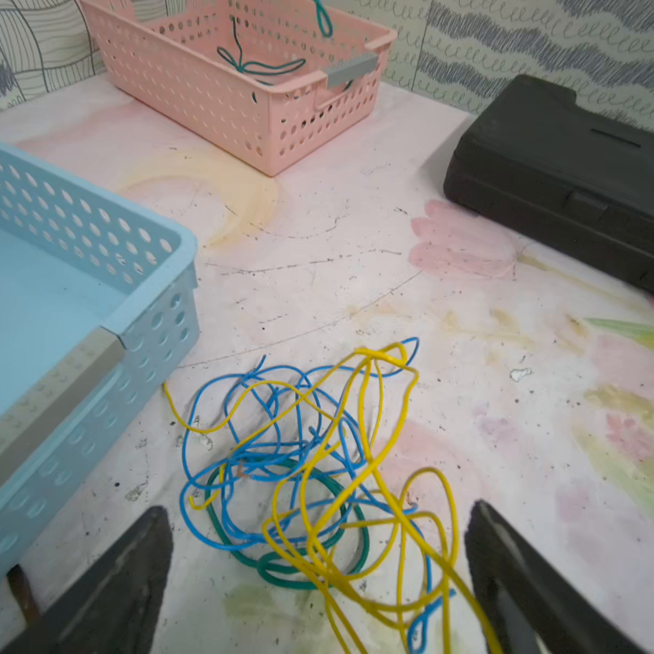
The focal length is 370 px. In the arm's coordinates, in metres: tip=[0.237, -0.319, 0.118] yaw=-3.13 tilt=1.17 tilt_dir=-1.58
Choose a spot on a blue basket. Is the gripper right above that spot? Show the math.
Blue basket: at (0, 323)
Going straight down, the gripper lands at: (307, 582)
Gap right in the picture ≈ -0.204 m
Gap up in the picture ≈ 0.131 m
Picture right, in the arm's axes = (cos(yaw), sin(yaw)) = (cos(-3.13), sin(-3.13)) = (-1.000, -0.012)
Picture up, in the arm's axes = (-sin(yaw), cos(yaw)) = (0.012, -1.000)
Move = gap right · picture right + gap up · picture up = -0.204 · (-1.000, -0.012) + 0.131 · (0.012, -1.000) = (0.206, -0.129) m
Goal = tip + move = (0.237, -0.319) + (0.206, -0.129) = (0.443, -0.448) m
Distance to move = √(0.206² + (-0.129)²) = 0.243 m
Lined up (within 0.02 m)? 0.243 ≥ 0.02, so no
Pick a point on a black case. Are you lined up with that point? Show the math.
Black case: at (633, 198)
Going straight down, the gripper lands at: (307, 582)
Gap right in the picture ≈ 0.247 m
Gap up in the picture ≈ 0.224 m
Picture right, in the arm's axes = (cos(yaw), sin(yaw)) = (cos(-3.13), sin(-3.13)) = (-1.000, -0.012)
Picture up, in the arm's axes = (-sin(yaw), cos(yaw)) = (0.012, -1.000)
Move = gap right · picture right + gap up · picture up = 0.247 · (-1.000, -0.012) + 0.224 · (0.012, -1.000) = (-0.244, -0.227) m
Goal = tip + move = (0.237, -0.319) + (-0.244, -0.227) = (-0.007, -0.546) m
Distance to move = √((-0.244)² + (-0.227)²) = 0.333 m
Lined up (within 0.02 m)? 0.333 ≥ 0.02, so no
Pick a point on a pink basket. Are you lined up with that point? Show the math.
Pink basket: at (269, 121)
Going straight down, the gripper lands at: (307, 582)
Gap right in the picture ≈ -0.039 m
Gap up in the picture ≈ 0.305 m
Picture right, in the arm's axes = (cos(yaw), sin(yaw)) = (cos(-3.13), sin(-3.13)) = (-1.000, -0.012)
Picture up, in the arm's axes = (-sin(yaw), cos(yaw)) = (0.012, -1.000)
Move = gap right · picture right + gap up · picture up = -0.039 · (-1.000, -0.012) + 0.305 · (0.012, -1.000) = (0.043, -0.305) m
Goal = tip + move = (0.237, -0.319) + (0.043, -0.305) = (0.280, -0.624) m
Distance to move = √(0.043² + (-0.305)²) = 0.308 m
Lined up (within 0.02 m)? 0.308 ≥ 0.02, so no
